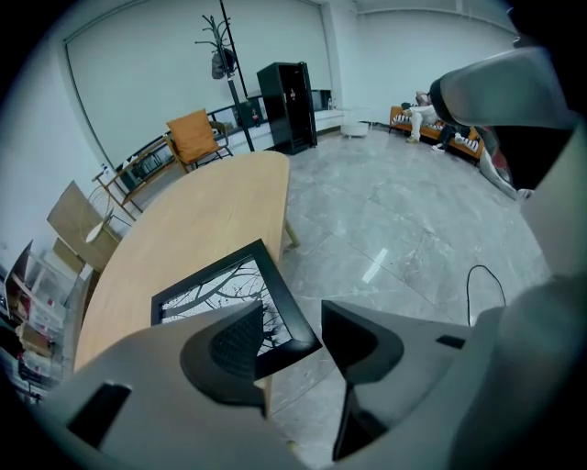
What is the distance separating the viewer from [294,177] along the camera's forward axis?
3.967 ft

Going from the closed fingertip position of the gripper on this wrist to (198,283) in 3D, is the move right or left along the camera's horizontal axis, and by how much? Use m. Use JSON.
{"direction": "left", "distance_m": 0.103}

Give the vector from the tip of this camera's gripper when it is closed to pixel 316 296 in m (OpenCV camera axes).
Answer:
(0.091, 0.202, 0.434)

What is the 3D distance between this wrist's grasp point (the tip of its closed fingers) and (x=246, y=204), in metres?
0.17

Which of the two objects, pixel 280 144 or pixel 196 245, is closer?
pixel 196 245

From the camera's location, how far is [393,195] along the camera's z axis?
869 mm

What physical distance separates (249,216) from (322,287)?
48.5 cm

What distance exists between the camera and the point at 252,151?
1.44 meters

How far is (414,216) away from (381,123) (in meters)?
3.35

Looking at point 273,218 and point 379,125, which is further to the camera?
point 379,125

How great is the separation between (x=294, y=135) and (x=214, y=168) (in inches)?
61.50

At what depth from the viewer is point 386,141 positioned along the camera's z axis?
1.68 m

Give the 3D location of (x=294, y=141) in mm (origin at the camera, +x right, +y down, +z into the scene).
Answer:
(23, -1180, 1551)

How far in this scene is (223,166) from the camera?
0.39 m

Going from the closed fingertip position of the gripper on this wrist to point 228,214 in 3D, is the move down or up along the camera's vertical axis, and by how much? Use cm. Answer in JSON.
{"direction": "up", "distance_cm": 8.8}

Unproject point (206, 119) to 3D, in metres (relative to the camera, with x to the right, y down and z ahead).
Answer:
(-0.854, -1.150, 1.005)

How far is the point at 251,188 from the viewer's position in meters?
0.25

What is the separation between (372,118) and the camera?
2.47m

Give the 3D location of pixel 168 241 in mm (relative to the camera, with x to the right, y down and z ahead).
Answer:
(-218, 11, 195)

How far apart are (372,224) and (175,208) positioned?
87.3 centimetres

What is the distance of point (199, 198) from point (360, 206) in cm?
87.3

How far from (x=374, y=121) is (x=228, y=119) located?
3.23 m

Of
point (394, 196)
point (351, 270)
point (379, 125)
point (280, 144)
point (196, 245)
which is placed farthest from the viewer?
point (379, 125)

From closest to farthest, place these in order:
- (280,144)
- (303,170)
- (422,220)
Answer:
(422,220) < (303,170) < (280,144)

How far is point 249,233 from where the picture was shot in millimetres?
173

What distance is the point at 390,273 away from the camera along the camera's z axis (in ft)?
1.79

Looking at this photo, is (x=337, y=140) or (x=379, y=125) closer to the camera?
(x=337, y=140)
